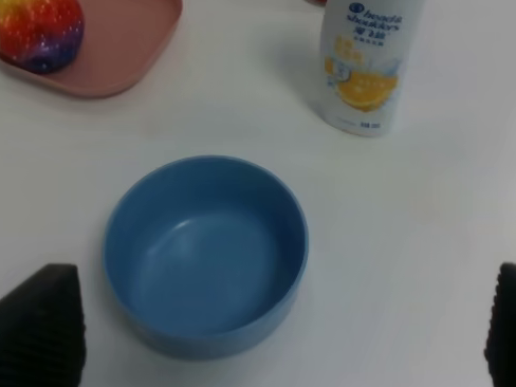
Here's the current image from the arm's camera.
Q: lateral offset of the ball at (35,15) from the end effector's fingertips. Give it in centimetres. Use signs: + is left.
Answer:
+15.9
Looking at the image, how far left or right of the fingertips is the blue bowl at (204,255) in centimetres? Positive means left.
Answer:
+4.0
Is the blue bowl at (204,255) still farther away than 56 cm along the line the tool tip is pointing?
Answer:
no
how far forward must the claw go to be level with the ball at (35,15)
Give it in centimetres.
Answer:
35.9
